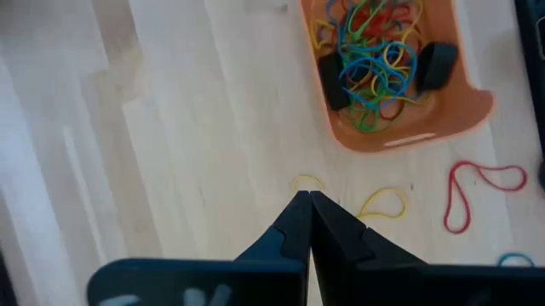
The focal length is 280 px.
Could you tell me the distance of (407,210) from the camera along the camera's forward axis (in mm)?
322

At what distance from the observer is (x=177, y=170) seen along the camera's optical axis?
349 mm

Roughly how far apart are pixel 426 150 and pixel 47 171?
0.485 metres

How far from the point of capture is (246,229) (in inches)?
13.61

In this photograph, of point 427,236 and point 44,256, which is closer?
point 427,236

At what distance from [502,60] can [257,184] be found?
30.6 centimetres

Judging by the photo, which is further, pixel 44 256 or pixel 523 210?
pixel 44 256

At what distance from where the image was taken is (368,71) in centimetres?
28.7

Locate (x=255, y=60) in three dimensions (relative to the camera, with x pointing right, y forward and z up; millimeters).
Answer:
(-23, 326, 114)

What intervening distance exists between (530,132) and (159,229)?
452mm

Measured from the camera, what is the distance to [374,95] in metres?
0.296

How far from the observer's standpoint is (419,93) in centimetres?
30.1

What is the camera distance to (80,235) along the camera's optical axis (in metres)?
0.372

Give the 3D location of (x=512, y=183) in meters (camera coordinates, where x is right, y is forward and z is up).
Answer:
(0.267, 0.307, -0.030)

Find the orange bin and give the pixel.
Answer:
[409,135]

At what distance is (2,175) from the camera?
0.376m

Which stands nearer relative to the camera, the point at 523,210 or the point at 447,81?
the point at 447,81

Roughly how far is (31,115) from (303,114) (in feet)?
1.181
